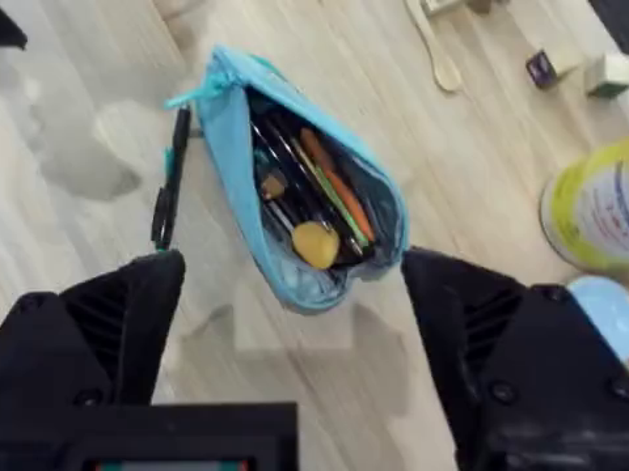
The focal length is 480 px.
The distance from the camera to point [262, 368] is forty centimetres.
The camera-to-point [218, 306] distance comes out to forty-one centimetres.
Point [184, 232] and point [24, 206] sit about fourteen centimetres from each other.
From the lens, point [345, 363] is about forty-one centimetres away.
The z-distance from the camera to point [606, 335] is forty-four centimetres.
